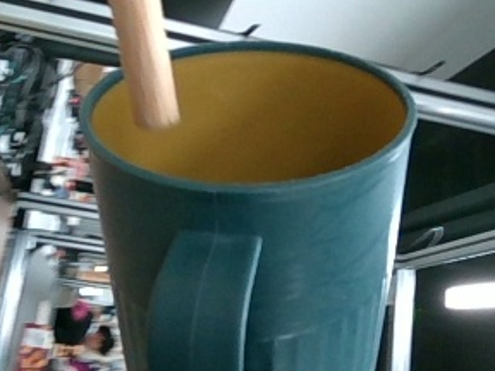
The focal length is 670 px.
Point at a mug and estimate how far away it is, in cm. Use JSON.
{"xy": [250, 217], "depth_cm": 12.3}
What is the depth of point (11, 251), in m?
2.150
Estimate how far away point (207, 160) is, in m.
0.187
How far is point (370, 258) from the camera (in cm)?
13.9
